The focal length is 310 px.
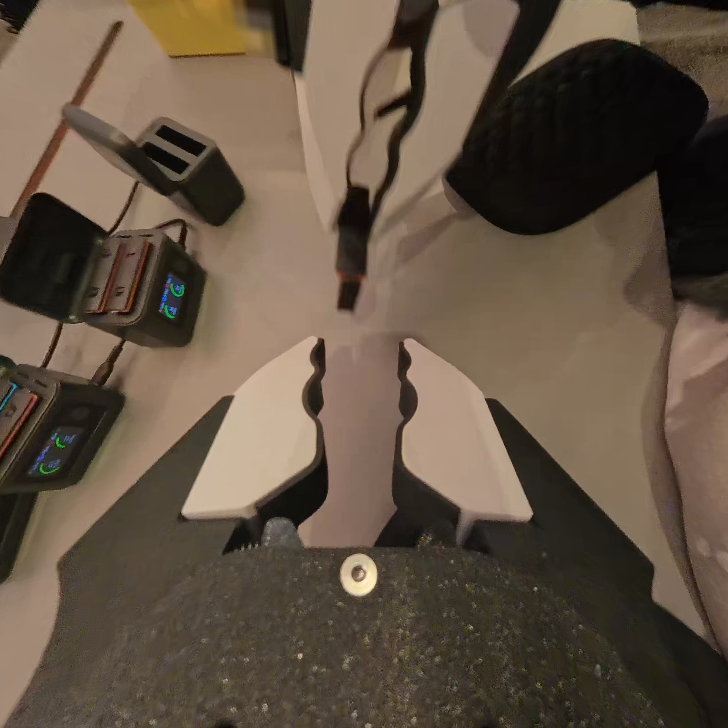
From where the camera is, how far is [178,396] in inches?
9.23

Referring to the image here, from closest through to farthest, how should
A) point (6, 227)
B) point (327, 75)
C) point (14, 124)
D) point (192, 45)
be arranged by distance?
point (327, 75), point (6, 227), point (192, 45), point (14, 124)

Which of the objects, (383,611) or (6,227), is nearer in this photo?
(383,611)

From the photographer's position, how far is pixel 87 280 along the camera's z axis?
217 millimetres

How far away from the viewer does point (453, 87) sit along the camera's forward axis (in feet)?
0.372

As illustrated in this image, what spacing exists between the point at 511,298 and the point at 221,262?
0.783 feet

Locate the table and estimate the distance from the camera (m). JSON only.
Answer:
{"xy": [473, 315], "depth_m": 0.220}

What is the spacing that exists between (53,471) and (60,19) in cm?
63.3

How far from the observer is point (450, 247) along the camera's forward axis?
0.780 feet

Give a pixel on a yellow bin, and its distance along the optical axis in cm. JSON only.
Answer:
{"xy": [197, 27], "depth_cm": 32.5}

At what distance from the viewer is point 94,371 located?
251mm

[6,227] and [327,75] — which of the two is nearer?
[327,75]

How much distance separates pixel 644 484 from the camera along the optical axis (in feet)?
0.575

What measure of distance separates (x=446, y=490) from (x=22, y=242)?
10.74 inches

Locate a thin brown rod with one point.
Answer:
(79, 98)

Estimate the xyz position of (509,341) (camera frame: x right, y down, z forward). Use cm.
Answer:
(10.0, -1.6, 21.1)

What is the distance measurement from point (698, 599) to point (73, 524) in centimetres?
38.3

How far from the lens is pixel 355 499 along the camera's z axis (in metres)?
0.195

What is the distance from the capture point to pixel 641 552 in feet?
0.541

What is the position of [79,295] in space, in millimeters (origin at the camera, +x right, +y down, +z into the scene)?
(-199, -48, 214)

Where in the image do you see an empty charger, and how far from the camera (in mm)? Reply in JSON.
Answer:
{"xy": [189, 165], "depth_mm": 238}
